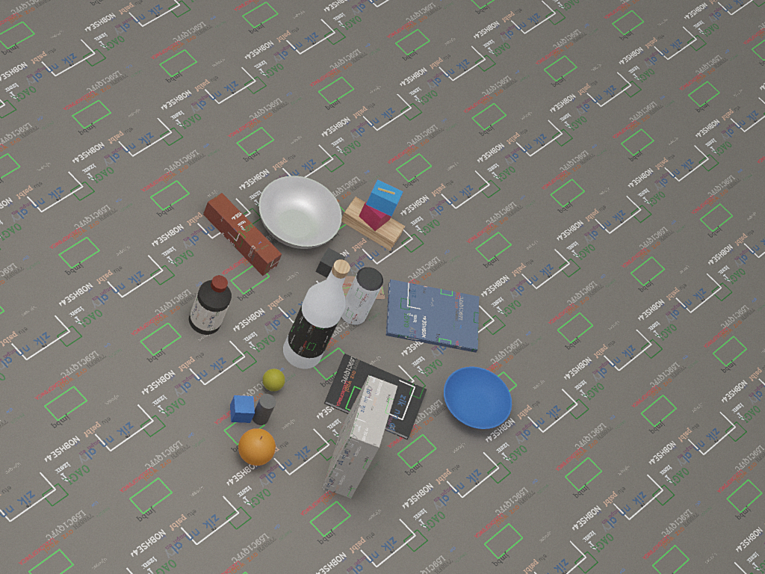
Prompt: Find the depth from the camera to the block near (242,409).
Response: 13.7 feet from the camera.

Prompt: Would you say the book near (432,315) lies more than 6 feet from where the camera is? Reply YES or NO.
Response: YES

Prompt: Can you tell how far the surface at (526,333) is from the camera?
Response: The camera is 14.8 feet from the surface at (526,333).

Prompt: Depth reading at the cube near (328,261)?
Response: The cube near (328,261) sits about 14.5 feet away.

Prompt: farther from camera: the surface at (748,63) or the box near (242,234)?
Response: the surface at (748,63)

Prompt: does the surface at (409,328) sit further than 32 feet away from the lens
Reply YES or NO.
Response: NO

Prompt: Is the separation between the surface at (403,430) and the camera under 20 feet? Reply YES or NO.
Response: YES

